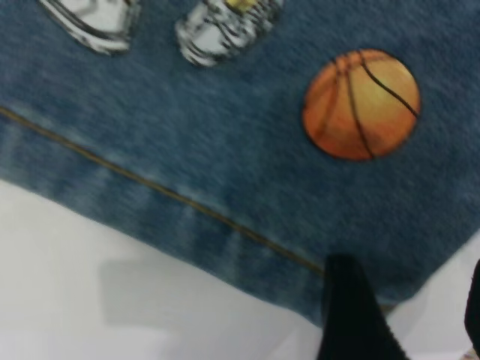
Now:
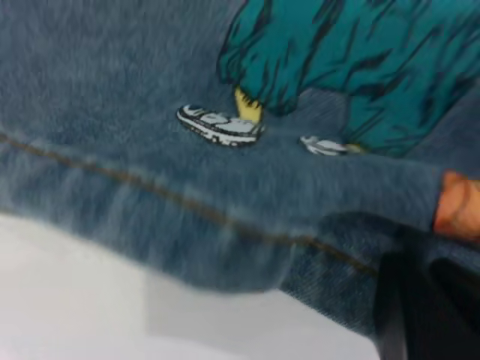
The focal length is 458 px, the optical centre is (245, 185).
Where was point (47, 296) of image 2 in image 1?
out of view
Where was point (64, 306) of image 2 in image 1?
out of view
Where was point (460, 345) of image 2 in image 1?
on the gripper
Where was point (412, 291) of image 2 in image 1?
on the gripper
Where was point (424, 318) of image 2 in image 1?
on the gripper
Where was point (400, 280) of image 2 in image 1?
on the gripper
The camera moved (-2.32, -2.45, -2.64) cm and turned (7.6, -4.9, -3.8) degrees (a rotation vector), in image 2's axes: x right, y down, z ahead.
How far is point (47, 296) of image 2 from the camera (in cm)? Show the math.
In image 1: out of view, so can't triangulate
Depth by eye: about 15.5 cm
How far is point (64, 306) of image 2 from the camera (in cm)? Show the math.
In image 1: out of view, so can't triangulate
Depth by eye: about 15.5 cm
